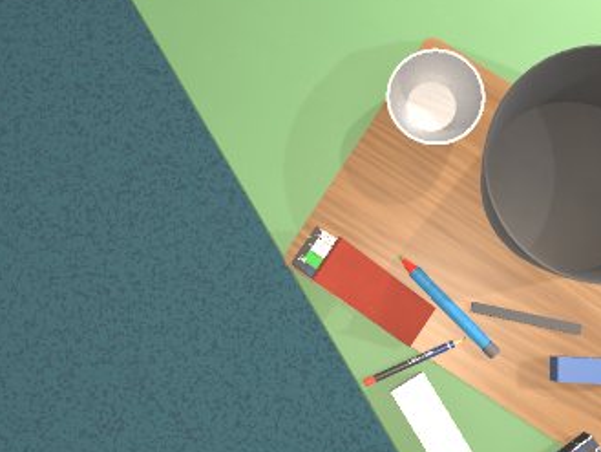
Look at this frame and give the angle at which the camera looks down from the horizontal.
About 82°.

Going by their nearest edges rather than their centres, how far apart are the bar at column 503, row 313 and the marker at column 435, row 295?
About 0.6 centimeters.

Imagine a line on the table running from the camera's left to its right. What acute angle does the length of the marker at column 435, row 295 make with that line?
About 46°.

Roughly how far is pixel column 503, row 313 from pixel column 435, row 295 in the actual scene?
About 7.5 centimeters.

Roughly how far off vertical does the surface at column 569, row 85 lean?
About 11°.

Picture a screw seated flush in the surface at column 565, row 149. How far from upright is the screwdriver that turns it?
About 0°.

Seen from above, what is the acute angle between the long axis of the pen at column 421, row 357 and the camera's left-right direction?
About 24°.

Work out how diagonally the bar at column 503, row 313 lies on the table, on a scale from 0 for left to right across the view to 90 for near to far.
About 12°.

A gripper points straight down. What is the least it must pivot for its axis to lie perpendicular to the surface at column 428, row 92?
About 2°.

